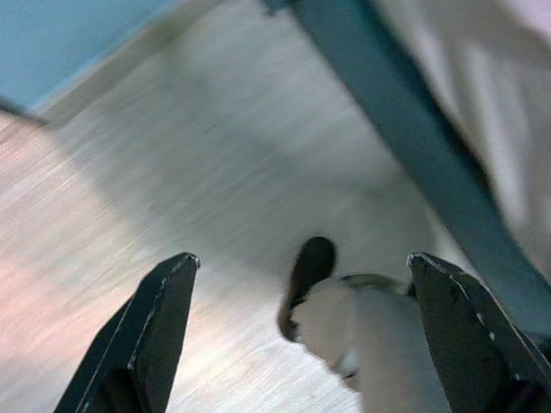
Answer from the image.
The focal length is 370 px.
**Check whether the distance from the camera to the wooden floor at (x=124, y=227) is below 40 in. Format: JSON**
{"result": true}

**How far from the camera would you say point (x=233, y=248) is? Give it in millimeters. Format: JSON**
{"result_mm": 650}

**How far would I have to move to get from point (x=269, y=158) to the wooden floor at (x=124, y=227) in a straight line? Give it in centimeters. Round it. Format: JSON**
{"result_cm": 28}

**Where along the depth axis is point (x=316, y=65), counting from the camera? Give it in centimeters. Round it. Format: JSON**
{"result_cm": 66}

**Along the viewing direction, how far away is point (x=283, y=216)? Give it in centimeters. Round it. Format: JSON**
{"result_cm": 65}

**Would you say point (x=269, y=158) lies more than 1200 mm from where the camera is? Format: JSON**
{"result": false}

